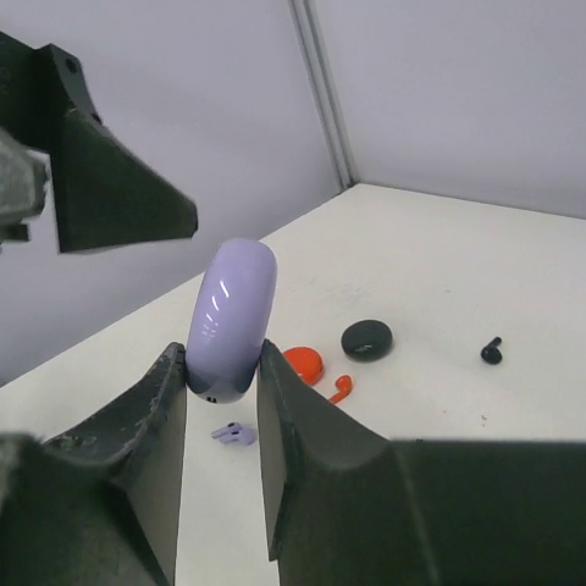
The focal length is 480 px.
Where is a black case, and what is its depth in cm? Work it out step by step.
Position in the image: (366, 340)
Edges: (341, 341), (392, 341)
Size in the image = 392 − 341 = 51 px
True size ≈ 4.8 cm
Distance = focal length × true size / size in the image = 480 × 4.8 / 51 = 45.2 cm
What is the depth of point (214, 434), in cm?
43.9
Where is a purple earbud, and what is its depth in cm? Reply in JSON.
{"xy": [232, 432], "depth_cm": 42.6}
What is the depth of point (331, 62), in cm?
77.7
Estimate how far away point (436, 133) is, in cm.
66.3
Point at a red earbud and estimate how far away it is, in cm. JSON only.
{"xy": [340, 388], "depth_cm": 42.9}
